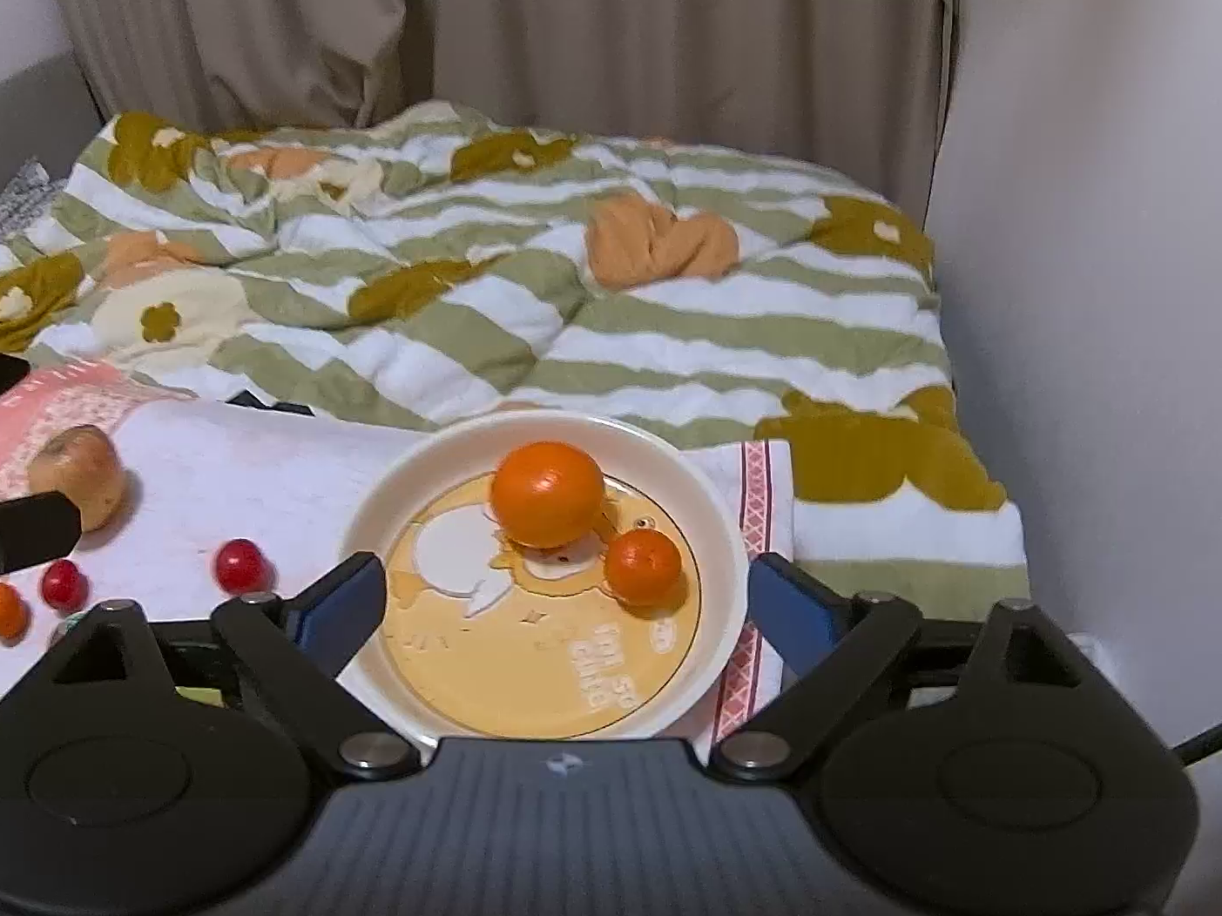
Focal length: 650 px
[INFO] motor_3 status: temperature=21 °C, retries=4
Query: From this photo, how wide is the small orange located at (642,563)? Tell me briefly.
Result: Maybe 3.6cm.
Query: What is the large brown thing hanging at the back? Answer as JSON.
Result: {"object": "curtain"}
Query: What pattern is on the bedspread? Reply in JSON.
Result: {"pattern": "green and white stripes with flowers"}
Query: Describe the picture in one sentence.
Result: A gripper is held over a round dish with two orange fruits in it, with more fruit on a white cloth to the left and a patterned bedspread behind.
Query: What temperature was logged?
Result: The logged temperature was 21 °C.
